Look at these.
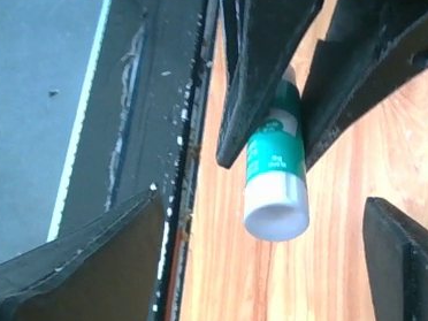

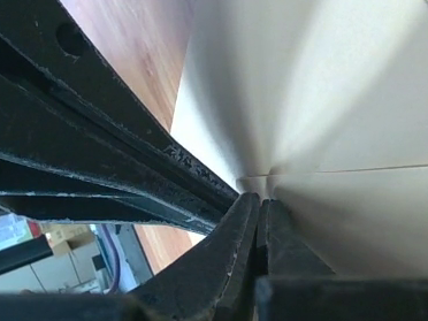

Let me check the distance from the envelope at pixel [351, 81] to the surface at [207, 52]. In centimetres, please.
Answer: roughly 7.8cm
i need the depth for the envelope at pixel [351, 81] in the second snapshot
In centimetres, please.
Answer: The camera is 9.8cm from the envelope at pixel [351, 81] in the second snapshot.
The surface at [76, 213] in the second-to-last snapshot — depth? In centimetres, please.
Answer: Roughly 44.0cm.
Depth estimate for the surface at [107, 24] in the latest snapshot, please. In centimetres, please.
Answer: Roughly 31.0cm.
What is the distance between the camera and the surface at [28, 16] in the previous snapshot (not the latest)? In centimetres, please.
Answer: About 60.3cm from the camera.
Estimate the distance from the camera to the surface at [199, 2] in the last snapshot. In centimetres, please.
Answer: 16.1cm.
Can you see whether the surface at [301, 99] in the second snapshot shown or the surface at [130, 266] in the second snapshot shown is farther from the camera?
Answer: The surface at [130, 266] in the second snapshot shown, it's more distant.
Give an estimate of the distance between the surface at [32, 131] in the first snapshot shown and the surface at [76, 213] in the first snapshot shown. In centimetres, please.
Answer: Straight line: 12.3cm.
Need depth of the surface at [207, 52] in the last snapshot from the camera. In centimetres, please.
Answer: Looks like 16.7cm.
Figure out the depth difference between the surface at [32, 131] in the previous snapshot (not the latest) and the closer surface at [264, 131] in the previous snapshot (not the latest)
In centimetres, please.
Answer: I'd say 35.7cm.
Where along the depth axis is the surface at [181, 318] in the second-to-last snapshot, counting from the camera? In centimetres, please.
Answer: Depth: 35.1cm.
